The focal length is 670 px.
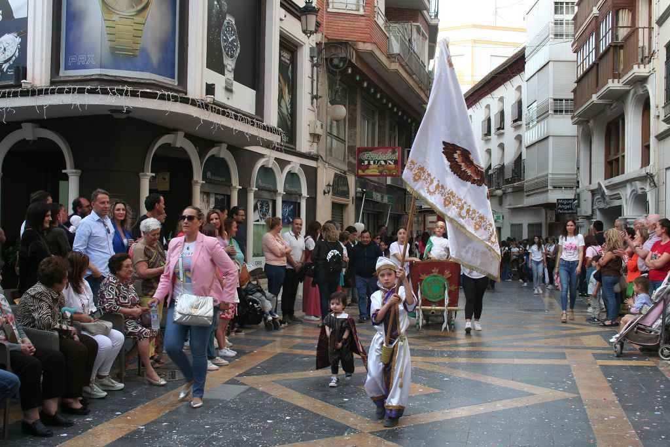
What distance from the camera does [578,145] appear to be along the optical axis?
31.7 metres

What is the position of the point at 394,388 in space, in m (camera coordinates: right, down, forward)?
(0.50, 1.39, 5.59)

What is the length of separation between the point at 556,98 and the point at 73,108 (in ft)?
95.7

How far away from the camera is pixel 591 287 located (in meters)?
13.4

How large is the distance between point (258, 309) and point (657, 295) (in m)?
5.92

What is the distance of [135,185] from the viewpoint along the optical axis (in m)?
11.9

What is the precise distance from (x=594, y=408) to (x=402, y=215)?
26994 millimetres

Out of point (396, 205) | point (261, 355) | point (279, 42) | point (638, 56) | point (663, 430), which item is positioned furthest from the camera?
point (396, 205)

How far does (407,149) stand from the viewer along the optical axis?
31922 mm

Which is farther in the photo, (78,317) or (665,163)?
(665,163)

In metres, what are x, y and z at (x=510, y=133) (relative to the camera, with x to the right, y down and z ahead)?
(11.62, -5.93, 44.03)

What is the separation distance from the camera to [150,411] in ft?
19.7

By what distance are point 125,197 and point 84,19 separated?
303 cm

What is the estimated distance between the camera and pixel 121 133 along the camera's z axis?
37.9 feet

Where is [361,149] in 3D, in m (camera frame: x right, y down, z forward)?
(0.85, -2.38, 21.47)

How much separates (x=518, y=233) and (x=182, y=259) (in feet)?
128

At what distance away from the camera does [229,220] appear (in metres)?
9.88

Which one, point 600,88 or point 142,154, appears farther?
point 600,88

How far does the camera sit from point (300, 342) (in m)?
9.77

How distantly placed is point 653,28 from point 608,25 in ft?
10.5

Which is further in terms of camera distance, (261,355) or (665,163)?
(665,163)

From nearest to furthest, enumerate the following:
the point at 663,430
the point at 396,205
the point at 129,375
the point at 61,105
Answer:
the point at 663,430, the point at 129,375, the point at 61,105, the point at 396,205

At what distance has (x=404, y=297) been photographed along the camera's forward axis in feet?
19.3
